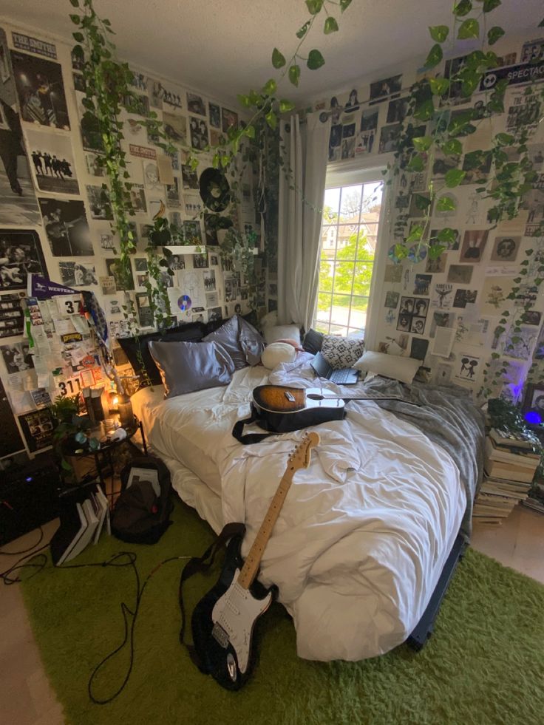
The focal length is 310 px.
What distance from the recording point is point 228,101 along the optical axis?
2256mm

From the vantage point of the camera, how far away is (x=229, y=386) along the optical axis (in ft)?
6.69

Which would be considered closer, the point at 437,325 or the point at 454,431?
the point at 454,431

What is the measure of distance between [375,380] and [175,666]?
168 cm

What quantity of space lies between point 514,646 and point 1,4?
3.33m

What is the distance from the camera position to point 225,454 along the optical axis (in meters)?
1.40

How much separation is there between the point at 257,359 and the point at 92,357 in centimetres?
111

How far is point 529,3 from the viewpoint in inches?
52.0

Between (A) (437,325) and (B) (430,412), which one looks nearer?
(B) (430,412)

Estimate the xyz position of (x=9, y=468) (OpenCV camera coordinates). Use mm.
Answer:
(-1366, 553, 1601)

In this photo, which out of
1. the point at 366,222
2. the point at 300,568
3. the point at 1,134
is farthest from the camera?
the point at 366,222

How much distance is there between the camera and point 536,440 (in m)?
1.64

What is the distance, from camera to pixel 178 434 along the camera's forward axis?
65.0 inches

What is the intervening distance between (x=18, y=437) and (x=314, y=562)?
5.67 feet

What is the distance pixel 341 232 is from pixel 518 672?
253cm

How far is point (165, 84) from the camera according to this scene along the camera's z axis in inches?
75.8

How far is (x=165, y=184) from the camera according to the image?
2057mm

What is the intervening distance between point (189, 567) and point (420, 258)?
2135 mm

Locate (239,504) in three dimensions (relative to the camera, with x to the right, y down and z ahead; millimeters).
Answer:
(-132, 568, 1233)

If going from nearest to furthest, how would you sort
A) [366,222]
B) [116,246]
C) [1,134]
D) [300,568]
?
[300,568], [1,134], [116,246], [366,222]

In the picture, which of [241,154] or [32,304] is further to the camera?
[241,154]

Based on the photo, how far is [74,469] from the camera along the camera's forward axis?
1.71 m

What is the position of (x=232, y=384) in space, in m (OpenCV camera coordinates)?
(-0.27, 0.15, 2.07)
